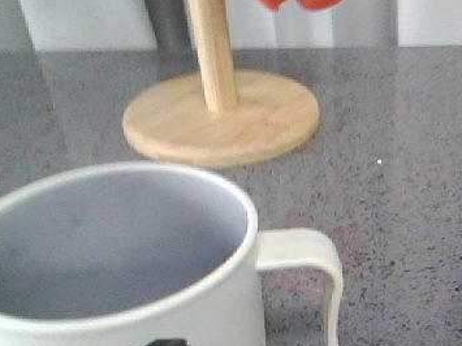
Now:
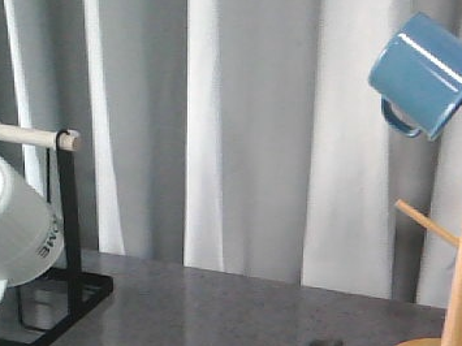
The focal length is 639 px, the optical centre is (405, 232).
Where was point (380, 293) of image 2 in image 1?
[140, 43]
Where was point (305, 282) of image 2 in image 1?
[37, 49]
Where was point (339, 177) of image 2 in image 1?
out of view
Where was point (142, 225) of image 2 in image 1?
out of view
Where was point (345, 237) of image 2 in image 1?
out of view
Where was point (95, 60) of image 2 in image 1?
out of view
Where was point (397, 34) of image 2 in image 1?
out of view
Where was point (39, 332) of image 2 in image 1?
out of view
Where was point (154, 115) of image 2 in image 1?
out of view
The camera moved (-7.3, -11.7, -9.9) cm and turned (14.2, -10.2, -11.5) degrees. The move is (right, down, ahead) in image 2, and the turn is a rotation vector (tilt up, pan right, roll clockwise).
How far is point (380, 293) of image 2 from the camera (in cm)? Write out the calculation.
Match in image 1: (140, 43)
Lens distortion: small
With the camera's turn undone = (140, 43) rotated by (-14.2, 10.2, 11.5) degrees = (297, 178)
Parallax in y = 178 - 293 = -115 px
Pixels from centre = 178 - 232 = -54 px
Depth = (focal length × move down - pixels from centre × move ahead) / parallax = (639 × (-11.7) - (-54) × (-9.9)) / (-115) = (-7476.3 - 534.6) / (-115) = -8010.9 / (-115) = 69.7 cm
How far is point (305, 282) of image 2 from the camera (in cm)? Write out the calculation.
Match in image 1: (37, 49)
Lens distortion: small
With the camera's turn undone = (37, 49) rotated by (-14.2, 10.2, 11.5) degrees = (211, 169)
Parallax in y = 169 - 282 = -113 px
Pixels from centre = 169 - 232 = -63 px
Depth = (focal length × move down - pixels from centre × move ahead) / parallax = (639 × (-11.7) - (-63) × (-9.9)) / (-113) = (-7476.3 - 623.7) / (-113) = -8100 / (-113) = 71.7 cm
